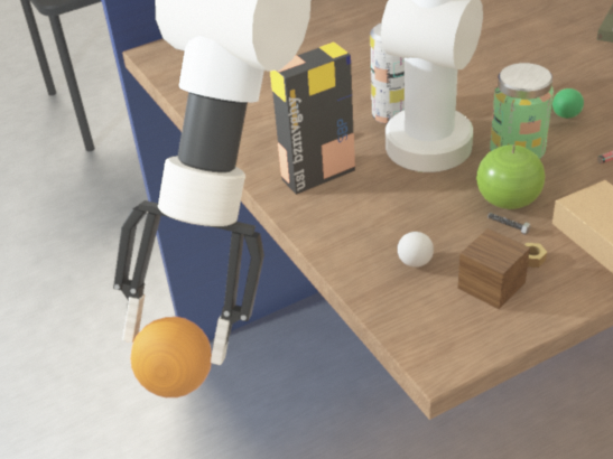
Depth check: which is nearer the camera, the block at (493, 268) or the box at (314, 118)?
Looks like the block.
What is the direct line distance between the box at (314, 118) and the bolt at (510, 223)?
My estimate is 0.263 m.
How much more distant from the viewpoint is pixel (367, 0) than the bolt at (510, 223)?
Depth difference is 0.480 m.
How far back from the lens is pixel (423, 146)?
Estimated at 1.134 m.
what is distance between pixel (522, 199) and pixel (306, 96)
Around 0.280 m, point to point.
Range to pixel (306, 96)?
1.051 m from the camera.
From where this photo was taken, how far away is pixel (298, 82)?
About 1.033 m.
